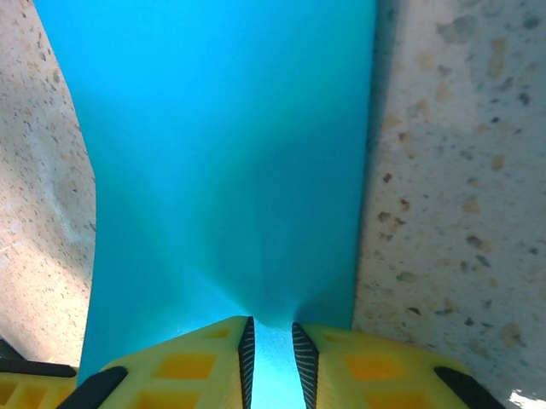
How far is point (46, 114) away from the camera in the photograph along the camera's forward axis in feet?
0.39

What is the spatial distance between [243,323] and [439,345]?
44 mm

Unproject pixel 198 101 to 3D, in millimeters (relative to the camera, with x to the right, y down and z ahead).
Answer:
(-17, -24, 75)

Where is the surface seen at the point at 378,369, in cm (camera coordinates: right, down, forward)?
(2.1, 3.3, 6.7)

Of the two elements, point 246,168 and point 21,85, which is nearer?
point 246,168

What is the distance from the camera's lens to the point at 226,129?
0.244 ft

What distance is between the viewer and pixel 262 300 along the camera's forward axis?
3.67 inches

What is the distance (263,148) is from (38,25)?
0.272 ft

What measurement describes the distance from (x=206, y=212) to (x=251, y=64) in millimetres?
41

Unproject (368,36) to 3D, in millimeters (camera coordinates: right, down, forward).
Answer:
(14, -26, 51)

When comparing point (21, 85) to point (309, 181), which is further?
point (21, 85)

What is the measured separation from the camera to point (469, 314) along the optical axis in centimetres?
6.2

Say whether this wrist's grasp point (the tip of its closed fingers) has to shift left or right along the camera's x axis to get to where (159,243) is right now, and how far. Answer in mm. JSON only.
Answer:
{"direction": "left", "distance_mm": 39}

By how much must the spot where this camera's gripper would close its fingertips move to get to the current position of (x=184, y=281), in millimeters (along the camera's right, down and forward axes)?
(-31, -10, 19)

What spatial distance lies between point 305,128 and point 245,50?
1.9 centimetres

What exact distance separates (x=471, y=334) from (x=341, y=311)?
0.088ft

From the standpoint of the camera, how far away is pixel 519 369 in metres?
0.06

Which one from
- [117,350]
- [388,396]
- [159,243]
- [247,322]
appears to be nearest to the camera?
[388,396]

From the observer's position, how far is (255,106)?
6.8 centimetres

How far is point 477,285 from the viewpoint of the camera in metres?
0.06

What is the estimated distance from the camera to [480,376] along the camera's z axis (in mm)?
66

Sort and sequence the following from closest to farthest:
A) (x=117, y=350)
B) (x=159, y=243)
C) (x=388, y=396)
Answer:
1. (x=388, y=396)
2. (x=159, y=243)
3. (x=117, y=350)

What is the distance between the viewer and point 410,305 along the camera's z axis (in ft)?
0.22

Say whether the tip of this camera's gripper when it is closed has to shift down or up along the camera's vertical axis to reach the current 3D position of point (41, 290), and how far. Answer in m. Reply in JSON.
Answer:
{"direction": "down", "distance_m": 0.021}

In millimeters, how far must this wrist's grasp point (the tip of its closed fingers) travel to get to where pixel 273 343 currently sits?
9

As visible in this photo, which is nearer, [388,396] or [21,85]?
[388,396]

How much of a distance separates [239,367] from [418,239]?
43 millimetres
